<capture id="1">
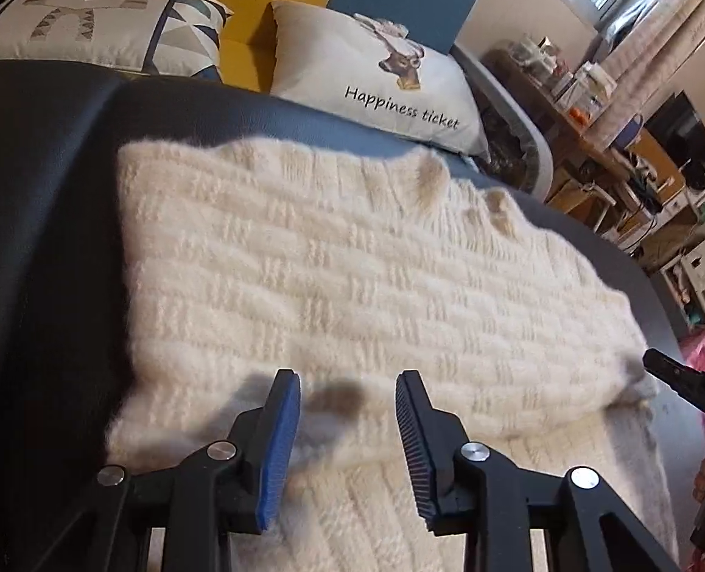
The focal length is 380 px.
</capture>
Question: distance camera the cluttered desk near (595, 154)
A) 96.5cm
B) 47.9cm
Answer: A)

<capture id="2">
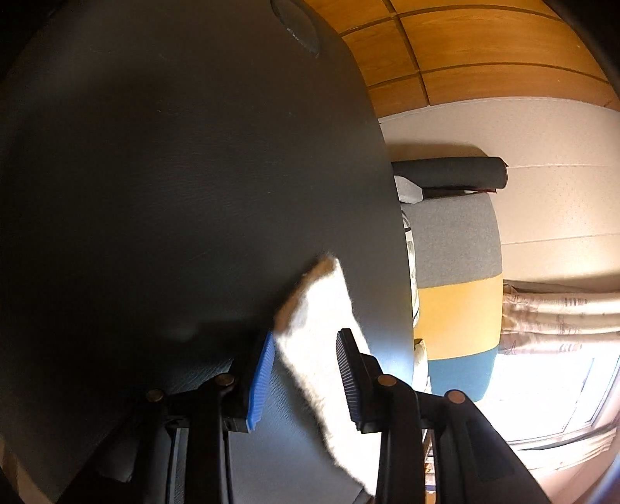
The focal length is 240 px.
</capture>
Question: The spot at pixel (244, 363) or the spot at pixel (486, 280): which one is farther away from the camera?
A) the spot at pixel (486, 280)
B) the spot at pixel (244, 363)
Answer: A)

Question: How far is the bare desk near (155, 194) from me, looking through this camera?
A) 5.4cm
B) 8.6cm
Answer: B)

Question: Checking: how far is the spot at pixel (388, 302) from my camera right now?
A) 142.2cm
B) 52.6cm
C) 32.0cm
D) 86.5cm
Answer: C)

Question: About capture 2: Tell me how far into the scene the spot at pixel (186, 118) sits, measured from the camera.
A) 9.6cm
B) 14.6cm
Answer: A)

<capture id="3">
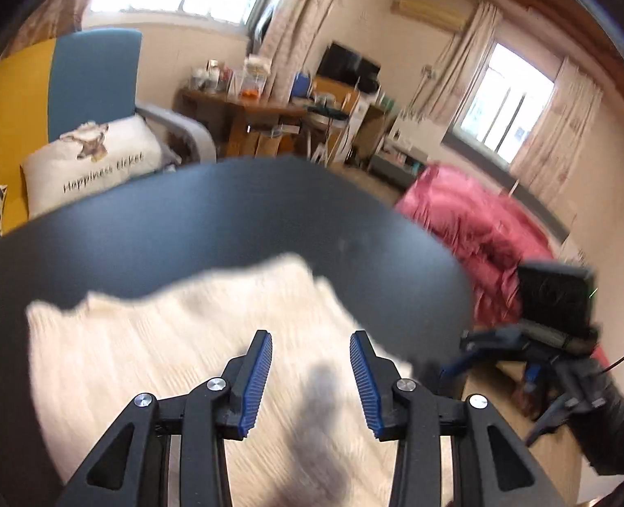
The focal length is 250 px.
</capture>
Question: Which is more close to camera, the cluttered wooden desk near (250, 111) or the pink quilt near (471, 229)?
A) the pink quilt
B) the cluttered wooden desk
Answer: A)

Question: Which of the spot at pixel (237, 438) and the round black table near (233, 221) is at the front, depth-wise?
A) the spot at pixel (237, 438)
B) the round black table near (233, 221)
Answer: A)

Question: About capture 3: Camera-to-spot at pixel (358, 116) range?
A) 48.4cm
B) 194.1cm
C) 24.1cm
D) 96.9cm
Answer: B)

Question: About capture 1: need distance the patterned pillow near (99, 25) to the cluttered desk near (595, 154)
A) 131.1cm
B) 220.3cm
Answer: A)

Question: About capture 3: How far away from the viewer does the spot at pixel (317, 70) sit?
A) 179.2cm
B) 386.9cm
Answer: A)

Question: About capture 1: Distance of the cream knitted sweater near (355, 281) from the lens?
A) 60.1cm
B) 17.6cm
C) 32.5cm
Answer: B)

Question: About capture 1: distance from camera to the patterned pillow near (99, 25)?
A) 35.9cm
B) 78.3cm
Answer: A)

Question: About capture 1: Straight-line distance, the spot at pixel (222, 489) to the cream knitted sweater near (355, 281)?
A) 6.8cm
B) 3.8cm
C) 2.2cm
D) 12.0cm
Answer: D)

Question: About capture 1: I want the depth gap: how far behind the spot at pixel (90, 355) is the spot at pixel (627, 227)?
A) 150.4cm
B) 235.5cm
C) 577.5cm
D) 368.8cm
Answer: A)

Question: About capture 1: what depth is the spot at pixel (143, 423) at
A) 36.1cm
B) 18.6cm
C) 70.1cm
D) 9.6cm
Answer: D)

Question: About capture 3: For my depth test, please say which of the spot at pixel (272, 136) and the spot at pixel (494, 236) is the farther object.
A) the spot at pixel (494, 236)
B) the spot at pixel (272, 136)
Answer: B)

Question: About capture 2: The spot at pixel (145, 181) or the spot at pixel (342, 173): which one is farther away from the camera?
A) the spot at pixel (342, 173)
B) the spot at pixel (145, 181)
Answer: A)

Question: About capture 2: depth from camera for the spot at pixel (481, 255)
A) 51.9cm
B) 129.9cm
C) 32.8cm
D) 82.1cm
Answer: D)

